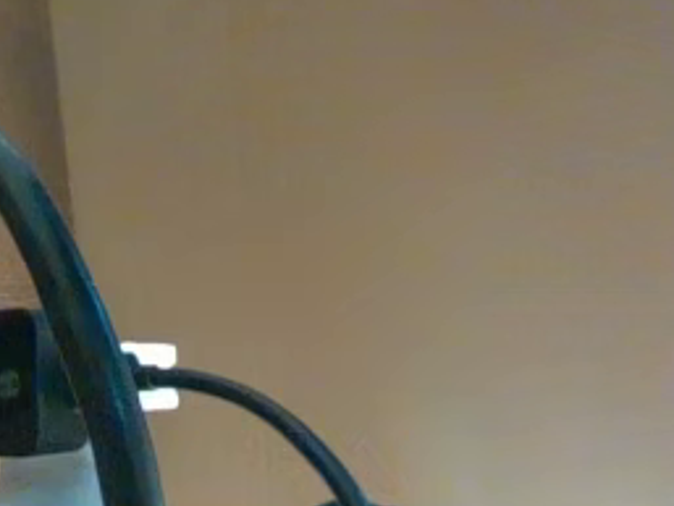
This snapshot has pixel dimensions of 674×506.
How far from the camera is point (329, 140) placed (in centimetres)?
88.7

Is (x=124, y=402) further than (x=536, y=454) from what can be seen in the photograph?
No

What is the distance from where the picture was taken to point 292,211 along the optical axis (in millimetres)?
886

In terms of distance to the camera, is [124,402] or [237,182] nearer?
[124,402]

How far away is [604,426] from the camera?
2.881 ft

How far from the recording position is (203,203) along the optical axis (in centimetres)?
88.6

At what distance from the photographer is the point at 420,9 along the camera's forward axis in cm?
88.8

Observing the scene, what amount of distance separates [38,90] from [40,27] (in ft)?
0.237

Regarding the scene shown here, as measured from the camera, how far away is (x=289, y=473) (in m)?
0.882

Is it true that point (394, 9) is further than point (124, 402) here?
Yes

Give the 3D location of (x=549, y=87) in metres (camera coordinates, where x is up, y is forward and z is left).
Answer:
(0.156, 0.884, -0.195)

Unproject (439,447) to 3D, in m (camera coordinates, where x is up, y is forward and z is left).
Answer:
(-0.196, 0.882, -0.099)

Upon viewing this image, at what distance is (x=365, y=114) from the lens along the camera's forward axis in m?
0.887

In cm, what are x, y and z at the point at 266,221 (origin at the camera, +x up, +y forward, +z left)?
(3.2, 88.5, 7.5)

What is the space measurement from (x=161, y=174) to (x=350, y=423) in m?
0.324

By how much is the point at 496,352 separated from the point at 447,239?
121 mm

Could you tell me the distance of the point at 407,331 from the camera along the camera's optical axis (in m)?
0.884

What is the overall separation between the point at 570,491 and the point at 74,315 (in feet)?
2.810

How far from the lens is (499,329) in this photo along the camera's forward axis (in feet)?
2.893

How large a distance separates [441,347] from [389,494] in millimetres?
158

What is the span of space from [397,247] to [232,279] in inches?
6.65
